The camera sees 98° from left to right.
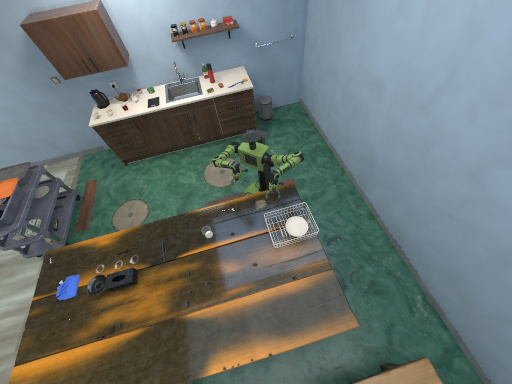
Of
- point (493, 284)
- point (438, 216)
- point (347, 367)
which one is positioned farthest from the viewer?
point (347, 367)

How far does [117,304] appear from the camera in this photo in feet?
6.184

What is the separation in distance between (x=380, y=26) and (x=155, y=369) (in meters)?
3.364

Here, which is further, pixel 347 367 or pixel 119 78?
pixel 119 78

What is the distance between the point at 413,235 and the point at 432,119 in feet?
3.923

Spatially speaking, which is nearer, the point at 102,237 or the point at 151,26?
the point at 102,237

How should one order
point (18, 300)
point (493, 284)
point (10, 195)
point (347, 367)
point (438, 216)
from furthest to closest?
point (18, 300)
point (10, 195)
point (347, 367)
point (438, 216)
point (493, 284)

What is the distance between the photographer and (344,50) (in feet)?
8.629

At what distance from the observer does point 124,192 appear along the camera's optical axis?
3.535 metres

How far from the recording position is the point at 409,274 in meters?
2.505

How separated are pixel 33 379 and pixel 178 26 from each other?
12.649ft

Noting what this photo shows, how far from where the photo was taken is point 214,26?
2.934 m

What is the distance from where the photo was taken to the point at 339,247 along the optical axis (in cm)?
274.4

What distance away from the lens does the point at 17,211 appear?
8.336 feet

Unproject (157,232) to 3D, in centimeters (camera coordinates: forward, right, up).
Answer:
(223.0, -98.0, -40.3)

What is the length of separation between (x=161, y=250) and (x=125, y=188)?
77.87 inches

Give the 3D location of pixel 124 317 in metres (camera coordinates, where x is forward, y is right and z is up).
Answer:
(1.824, -1.070, -1.021)

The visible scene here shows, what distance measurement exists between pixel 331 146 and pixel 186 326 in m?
3.103

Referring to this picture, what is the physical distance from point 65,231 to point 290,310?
122.84 inches

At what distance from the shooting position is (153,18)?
2838 mm

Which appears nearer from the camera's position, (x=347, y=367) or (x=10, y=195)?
(x=347, y=367)

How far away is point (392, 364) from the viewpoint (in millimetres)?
1980

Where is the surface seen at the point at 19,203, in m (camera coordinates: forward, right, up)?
(2.586, -2.730, -0.133)
